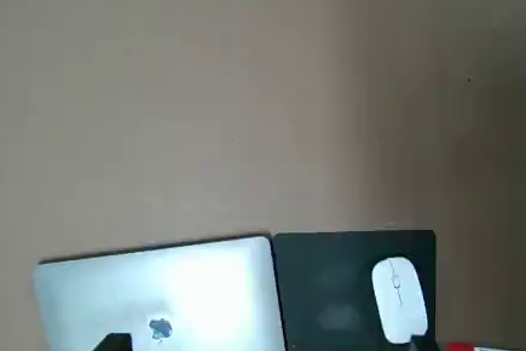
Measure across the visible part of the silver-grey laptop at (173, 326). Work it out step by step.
True span ~ 30.0 cm
Edge pixels: (48, 342), (279, 313)
Span in the image = sqrt((279 - 48)**2 + (342 - 313)**2) = 233 px
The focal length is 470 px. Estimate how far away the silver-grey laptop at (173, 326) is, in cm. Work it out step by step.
Distance = focal length * true span / span in the image = 470 * 30.0 / 233 = 60.5 cm
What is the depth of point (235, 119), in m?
0.580
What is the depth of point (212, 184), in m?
0.589
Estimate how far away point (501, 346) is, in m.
0.614
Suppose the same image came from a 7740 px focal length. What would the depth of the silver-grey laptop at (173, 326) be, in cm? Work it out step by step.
Distance = focal length * true span / span in the image = 7740 * 30.0 / 233 = 996.6 cm
